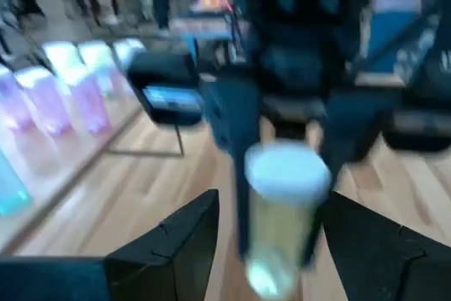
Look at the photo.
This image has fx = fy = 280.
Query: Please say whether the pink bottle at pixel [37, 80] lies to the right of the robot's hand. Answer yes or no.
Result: no
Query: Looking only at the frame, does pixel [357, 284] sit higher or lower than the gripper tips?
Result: lower
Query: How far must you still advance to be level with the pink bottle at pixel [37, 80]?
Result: around 16.0 cm
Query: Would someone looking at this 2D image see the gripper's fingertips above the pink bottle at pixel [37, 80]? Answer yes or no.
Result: no
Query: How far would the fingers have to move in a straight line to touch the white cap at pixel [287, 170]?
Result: around 2.2 cm
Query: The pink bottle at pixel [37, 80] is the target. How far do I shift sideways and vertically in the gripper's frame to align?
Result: left by 20.5 cm, up by 3.5 cm
